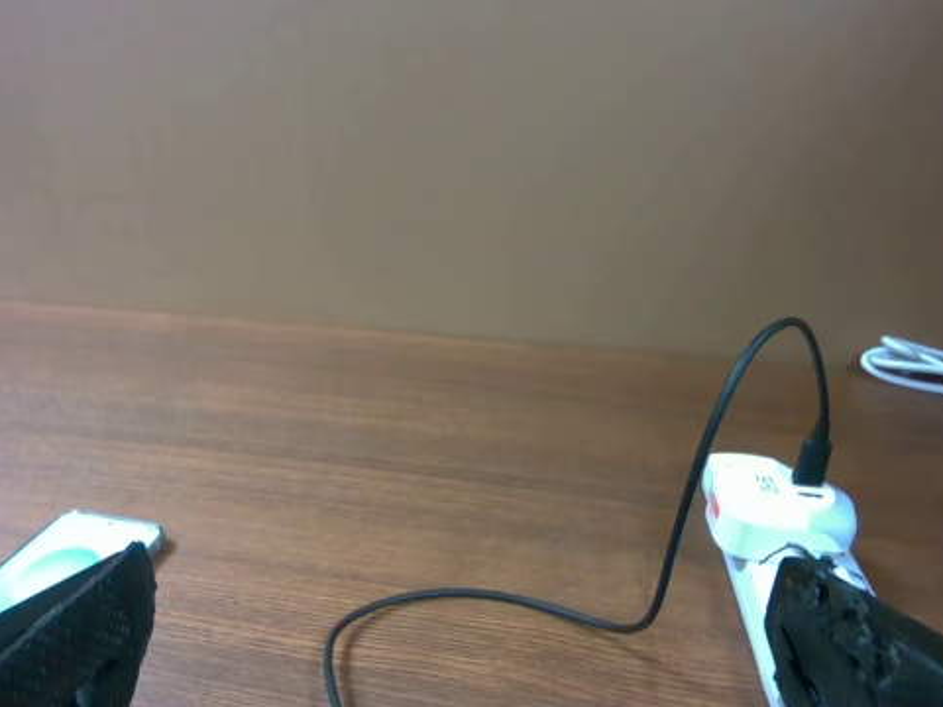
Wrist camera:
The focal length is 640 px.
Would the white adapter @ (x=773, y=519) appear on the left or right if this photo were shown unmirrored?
Right.

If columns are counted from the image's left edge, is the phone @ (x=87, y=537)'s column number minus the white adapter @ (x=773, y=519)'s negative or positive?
Negative.

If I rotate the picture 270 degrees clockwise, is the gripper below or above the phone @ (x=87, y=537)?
Above.

